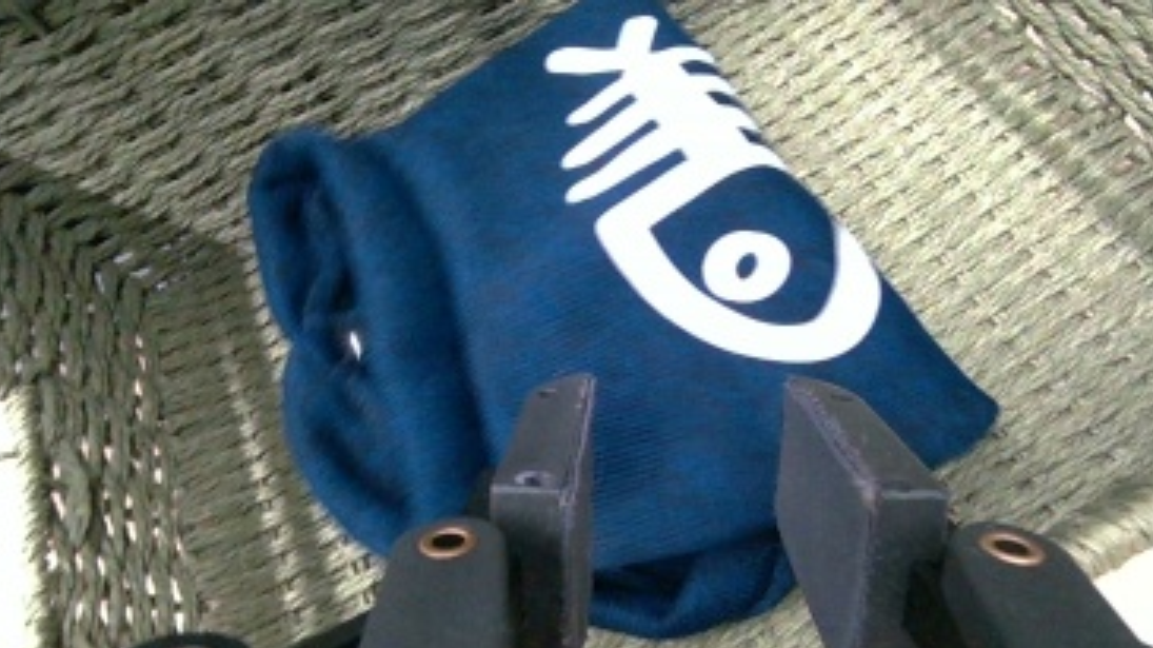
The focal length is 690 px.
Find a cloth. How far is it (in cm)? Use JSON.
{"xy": [472, 257], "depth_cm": 20.6}
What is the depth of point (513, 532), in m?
0.074
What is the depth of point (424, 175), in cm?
22.1
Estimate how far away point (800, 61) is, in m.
0.297
